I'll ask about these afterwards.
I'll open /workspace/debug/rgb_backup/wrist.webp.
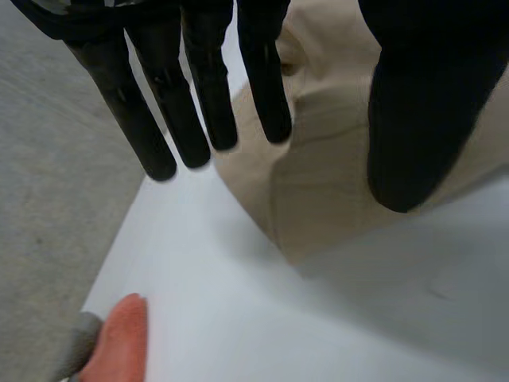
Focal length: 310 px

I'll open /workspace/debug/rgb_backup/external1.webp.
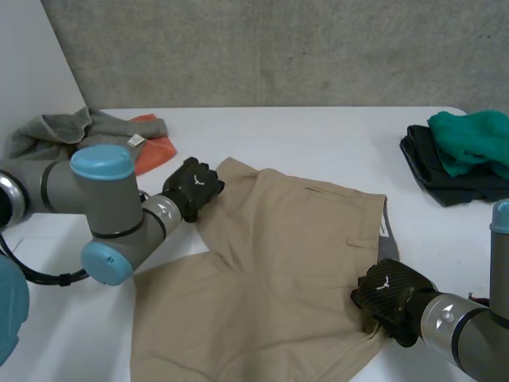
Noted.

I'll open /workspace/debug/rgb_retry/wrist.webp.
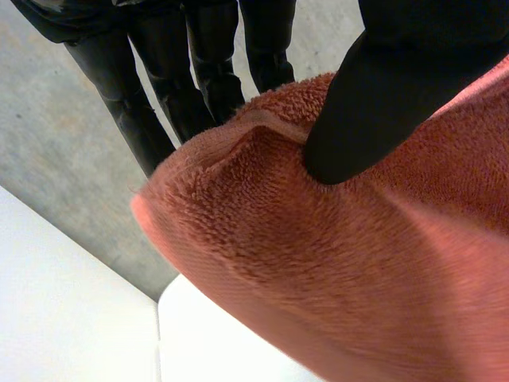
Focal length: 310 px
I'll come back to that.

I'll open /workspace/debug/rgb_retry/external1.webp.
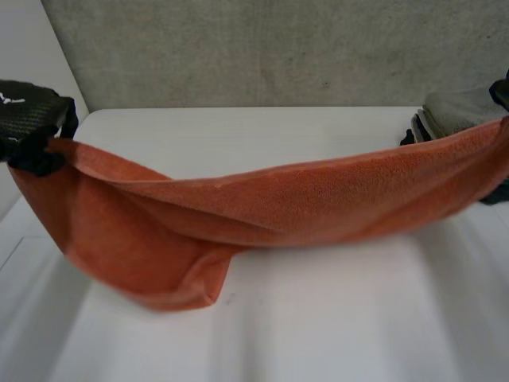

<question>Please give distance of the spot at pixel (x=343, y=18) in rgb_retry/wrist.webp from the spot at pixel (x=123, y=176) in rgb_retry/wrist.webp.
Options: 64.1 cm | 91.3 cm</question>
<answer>64.1 cm</answer>
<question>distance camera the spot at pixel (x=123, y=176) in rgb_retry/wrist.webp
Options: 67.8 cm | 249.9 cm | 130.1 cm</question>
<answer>67.8 cm</answer>
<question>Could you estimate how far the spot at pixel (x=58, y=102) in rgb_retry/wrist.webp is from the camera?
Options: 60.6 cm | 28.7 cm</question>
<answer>60.6 cm</answer>
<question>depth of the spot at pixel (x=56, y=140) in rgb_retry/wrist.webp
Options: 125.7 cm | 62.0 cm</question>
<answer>62.0 cm</answer>
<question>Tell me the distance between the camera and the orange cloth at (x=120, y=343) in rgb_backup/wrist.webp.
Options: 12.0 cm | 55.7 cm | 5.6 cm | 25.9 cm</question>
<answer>25.9 cm</answer>
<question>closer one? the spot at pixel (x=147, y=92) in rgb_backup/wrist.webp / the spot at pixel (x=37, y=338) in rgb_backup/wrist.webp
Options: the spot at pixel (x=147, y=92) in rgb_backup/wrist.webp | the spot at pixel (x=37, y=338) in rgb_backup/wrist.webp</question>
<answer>the spot at pixel (x=37, y=338) in rgb_backup/wrist.webp</answer>
